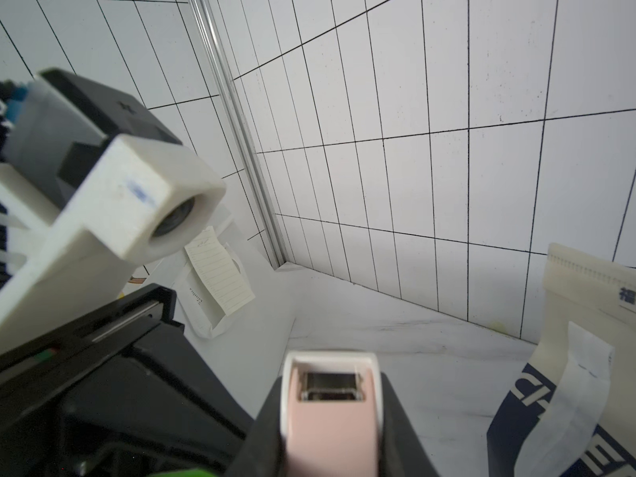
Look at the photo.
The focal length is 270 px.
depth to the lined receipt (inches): 15.8
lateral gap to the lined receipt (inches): left by 6.9
